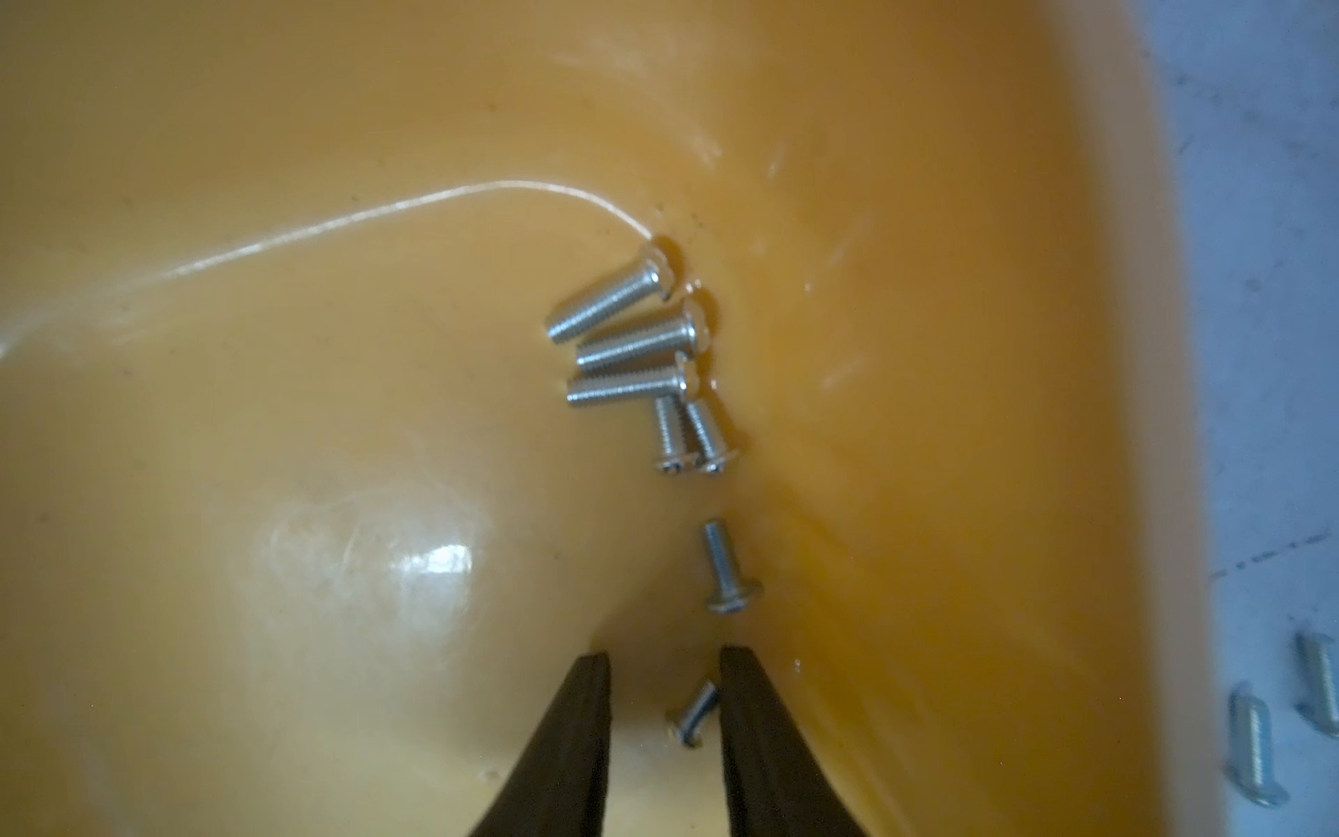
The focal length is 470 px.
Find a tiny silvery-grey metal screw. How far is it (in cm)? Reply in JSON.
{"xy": [644, 277], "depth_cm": 8.3}
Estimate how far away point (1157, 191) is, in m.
0.099
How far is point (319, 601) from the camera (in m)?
0.089
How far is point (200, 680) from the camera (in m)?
0.088
